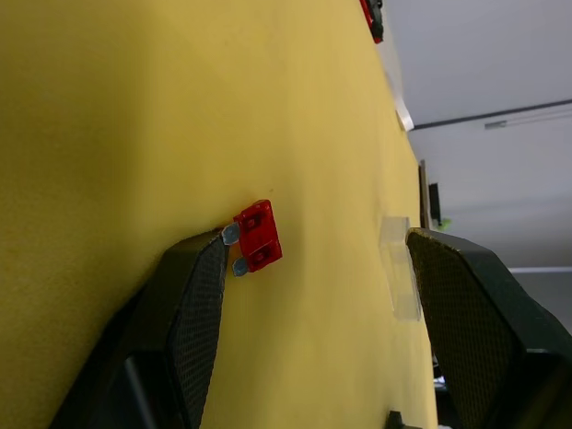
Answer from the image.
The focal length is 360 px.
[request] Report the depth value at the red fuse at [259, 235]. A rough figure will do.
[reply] 110mm
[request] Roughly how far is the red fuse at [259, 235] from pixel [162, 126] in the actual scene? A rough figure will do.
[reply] 42mm
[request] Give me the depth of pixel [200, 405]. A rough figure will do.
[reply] 72mm
